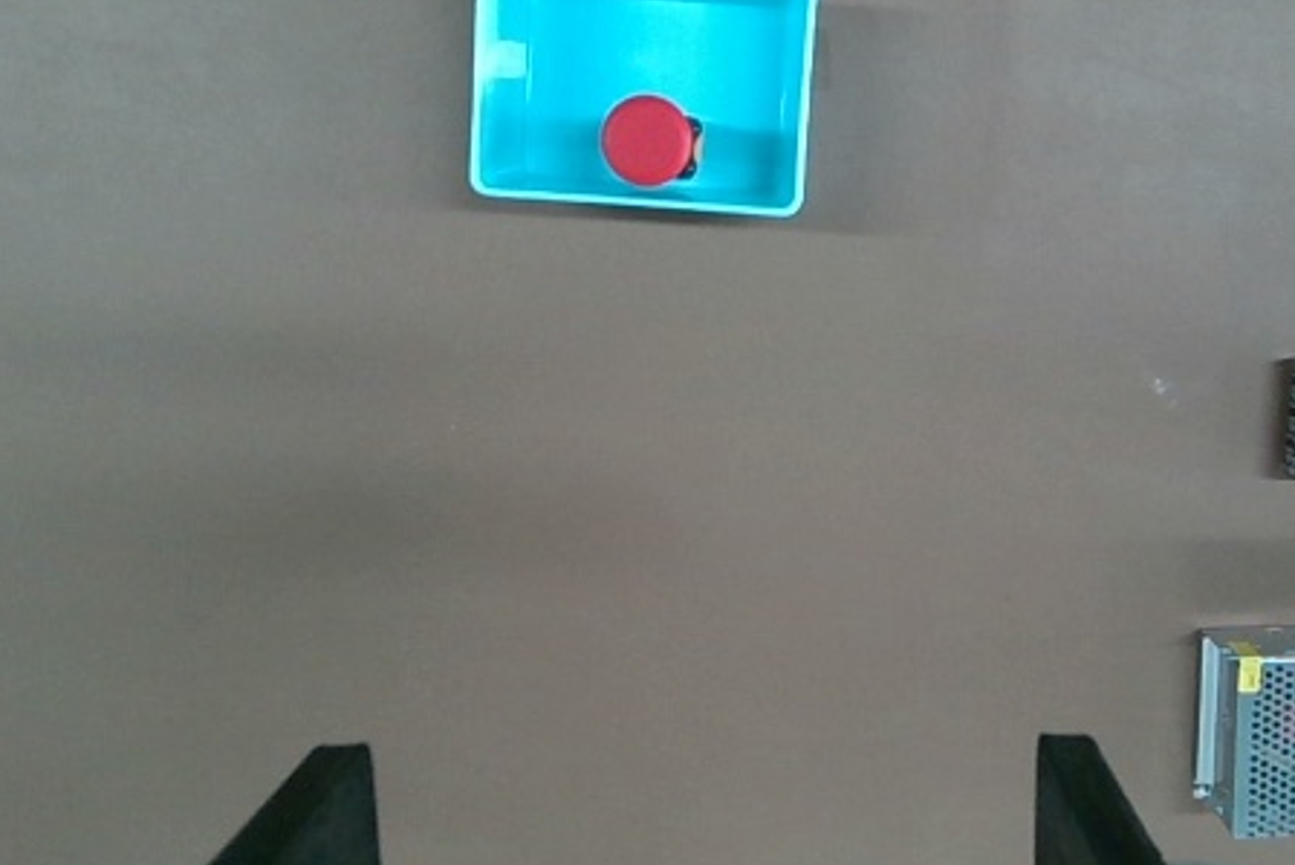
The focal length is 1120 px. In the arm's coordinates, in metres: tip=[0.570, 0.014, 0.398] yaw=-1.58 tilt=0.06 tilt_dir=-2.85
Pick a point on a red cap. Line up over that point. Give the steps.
Red cap: pixel (648, 140)
Going straight down, the gripper lands at: (750, 350)
Error right in the picture ≈ -0.039 m
Error up in the picture ≈ 0.103 m
Picture right, in the arm's axes = (cos(yaw), sin(yaw)) = (cos(-1.58), sin(-1.58)) = (-0.009, -1.000)
Picture up, in the arm's axes = (-sin(yaw), cos(yaw)) = (1.000, -0.009)
Move = error right × picture right + error up × picture up = -0.039 × (-0.009, -1.000) + 0.103 × (1.000, -0.009) = (0.103, 0.038) m
Target = tip + move = (0.570, 0.014) + (0.103, 0.038) = (0.673, 0.052) m
Length of the move = √(0.103² + 0.038²) = 0.110 m
Lined up before the move (within 0.02 m)? 0.110 ≥ 0.02, so no
